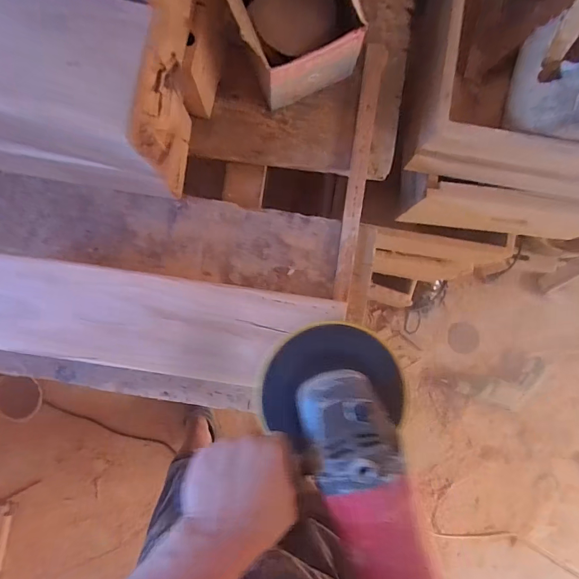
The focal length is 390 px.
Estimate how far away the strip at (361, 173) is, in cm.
54.8
